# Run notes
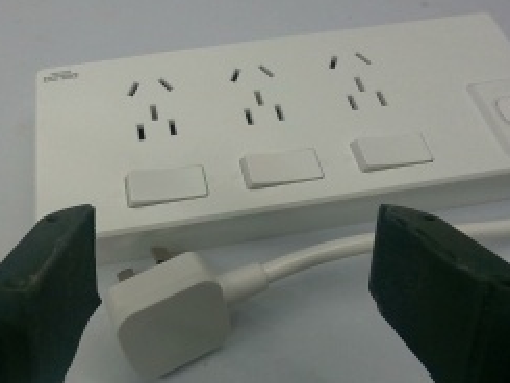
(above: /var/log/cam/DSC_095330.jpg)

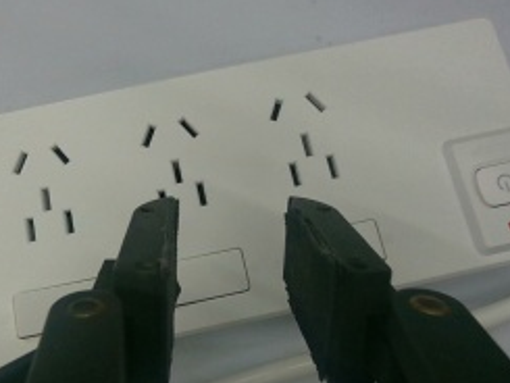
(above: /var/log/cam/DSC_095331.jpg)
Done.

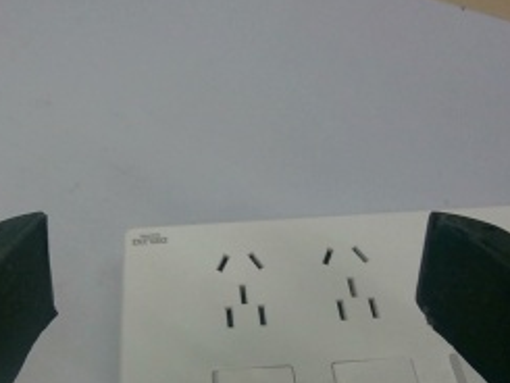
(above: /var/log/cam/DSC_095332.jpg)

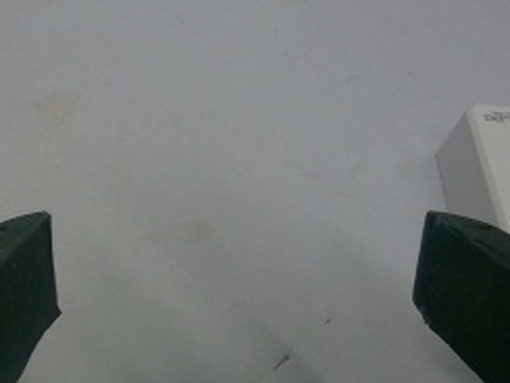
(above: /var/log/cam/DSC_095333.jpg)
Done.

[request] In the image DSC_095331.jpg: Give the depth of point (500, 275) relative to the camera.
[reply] I'd say 6.9 inches.
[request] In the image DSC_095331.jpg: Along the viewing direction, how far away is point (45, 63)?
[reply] 7.0 inches, roughly.
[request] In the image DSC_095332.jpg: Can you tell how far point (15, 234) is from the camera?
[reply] The camera is 3.0 inches from point (15, 234).
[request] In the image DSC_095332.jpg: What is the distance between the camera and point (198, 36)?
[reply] Point (198, 36) sits about 12.2 inches away.
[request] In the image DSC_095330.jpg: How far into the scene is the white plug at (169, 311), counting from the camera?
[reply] 5.3 inches from the camera.
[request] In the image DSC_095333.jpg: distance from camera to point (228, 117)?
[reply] I'd estimate 7.5 inches.
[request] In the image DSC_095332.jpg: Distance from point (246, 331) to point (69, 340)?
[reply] Somewhere around 3.1 inches.
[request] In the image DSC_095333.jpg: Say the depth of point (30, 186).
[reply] Somewhere near 6.2 inches.
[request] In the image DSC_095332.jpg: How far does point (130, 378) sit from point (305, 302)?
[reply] Best guess: 2.9 inches.
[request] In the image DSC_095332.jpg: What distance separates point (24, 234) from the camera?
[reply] Approximately 3.1 inches.
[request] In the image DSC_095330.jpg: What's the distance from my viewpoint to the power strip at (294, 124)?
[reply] Maybe 7.3 inches.
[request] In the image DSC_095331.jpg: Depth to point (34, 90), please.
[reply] Looks like 6.9 inches.
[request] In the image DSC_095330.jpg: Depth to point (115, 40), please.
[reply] Looks like 9.3 inches.
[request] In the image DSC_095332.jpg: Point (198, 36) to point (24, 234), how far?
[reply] I'd say 10.1 inches.
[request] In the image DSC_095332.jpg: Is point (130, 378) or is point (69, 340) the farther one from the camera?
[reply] Point (69, 340) is deeper.
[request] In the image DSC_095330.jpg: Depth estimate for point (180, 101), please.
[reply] I'd say 7.3 inches.
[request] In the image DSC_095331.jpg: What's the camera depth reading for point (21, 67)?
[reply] It's about 7.0 inches away.
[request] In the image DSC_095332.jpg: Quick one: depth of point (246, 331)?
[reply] Roughly 6.8 inches.
